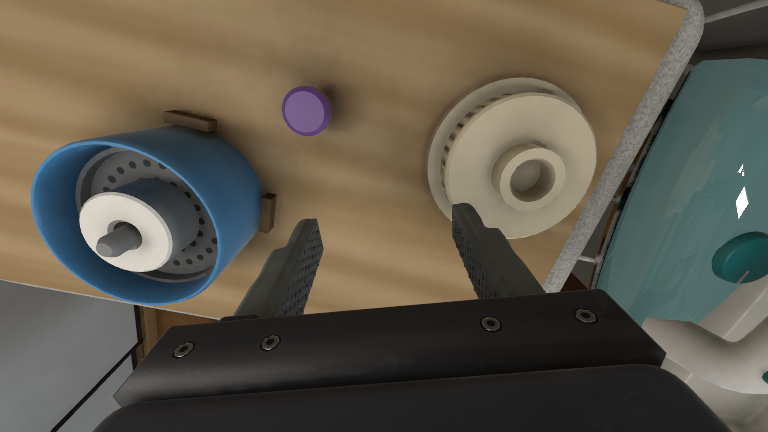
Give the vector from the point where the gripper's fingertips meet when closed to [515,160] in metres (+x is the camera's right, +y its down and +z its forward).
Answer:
(0.083, -0.041, 0.028)

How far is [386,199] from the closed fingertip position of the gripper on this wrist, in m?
0.099

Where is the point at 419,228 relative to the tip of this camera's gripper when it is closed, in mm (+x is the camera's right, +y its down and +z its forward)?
(31, 5, 107)

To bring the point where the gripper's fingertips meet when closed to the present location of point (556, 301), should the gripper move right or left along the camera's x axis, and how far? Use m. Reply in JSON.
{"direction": "right", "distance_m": 0.040}

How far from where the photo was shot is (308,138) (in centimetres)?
24.1

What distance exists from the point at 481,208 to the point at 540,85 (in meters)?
0.096

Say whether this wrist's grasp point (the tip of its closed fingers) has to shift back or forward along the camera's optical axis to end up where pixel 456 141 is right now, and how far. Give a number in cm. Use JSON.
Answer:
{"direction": "forward", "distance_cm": 4.2}

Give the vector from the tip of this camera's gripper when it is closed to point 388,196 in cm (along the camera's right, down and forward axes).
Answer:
(0.3, -2.3, 9.6)

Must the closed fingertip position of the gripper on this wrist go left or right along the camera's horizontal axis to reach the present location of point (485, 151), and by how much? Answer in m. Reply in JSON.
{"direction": "right", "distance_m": 0.069}

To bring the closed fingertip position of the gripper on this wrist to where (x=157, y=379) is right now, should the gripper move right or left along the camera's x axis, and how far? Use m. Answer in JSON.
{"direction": "left", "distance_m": 0.049}

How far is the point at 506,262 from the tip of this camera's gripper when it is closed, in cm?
7.2

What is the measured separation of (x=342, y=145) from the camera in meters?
0.243

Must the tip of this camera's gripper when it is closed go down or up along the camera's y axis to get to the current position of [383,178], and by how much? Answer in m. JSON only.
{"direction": "up", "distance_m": 0.038}

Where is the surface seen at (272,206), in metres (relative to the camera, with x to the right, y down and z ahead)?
(-0.094, -0.008, 0.254)

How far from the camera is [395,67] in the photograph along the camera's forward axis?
221 mm

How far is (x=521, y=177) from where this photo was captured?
0.214m

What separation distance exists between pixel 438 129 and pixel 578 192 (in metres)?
0.111

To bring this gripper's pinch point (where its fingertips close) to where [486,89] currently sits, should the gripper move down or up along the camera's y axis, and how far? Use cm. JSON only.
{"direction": "up", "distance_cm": 9.7}

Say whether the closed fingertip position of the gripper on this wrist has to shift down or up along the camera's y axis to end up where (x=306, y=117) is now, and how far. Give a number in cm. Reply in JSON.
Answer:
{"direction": "up", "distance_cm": 7.2}

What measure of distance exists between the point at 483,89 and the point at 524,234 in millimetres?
112
